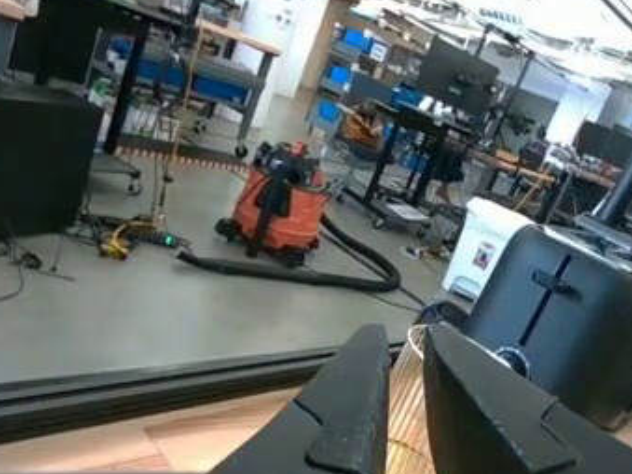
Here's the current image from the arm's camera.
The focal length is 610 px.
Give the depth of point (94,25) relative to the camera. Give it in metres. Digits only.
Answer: 3.149
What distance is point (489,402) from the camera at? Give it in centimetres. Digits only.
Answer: 7.3
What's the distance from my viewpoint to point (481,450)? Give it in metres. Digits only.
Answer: 0.070
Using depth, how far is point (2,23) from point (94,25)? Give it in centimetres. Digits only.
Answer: 76.0
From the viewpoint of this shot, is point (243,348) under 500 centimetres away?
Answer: yes
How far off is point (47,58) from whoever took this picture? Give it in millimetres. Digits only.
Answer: 3130
